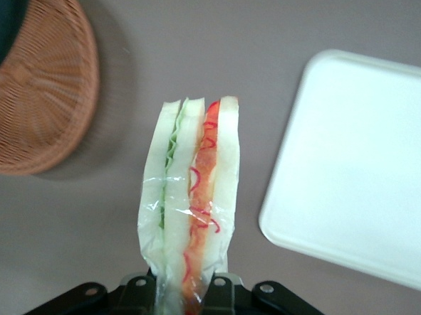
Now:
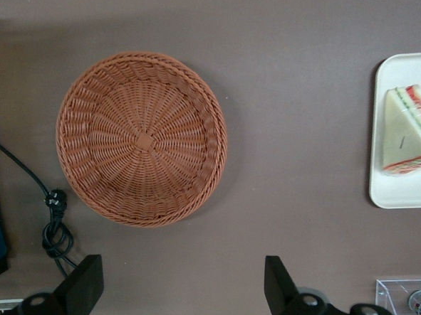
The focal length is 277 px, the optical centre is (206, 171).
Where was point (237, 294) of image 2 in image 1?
hidden
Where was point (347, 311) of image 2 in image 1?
on the gripper
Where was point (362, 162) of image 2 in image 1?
[262, 179]
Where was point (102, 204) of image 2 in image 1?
out of view
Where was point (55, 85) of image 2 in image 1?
out of view
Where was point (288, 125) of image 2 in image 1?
hidden
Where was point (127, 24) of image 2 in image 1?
out of view
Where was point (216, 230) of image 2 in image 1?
[80, 203]
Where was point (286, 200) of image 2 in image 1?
hidden
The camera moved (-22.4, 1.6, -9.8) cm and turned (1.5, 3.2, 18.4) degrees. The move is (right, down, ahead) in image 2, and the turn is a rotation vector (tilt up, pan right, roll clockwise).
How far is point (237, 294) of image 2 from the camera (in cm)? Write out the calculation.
In image 1: hidden, so can't triangulate
Estimated depth ≈ 56.0 cm
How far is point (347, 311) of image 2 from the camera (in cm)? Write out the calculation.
In image 1: it moves with the camera, so can't triangulate
Estimated depth ≈ 54.8 cm
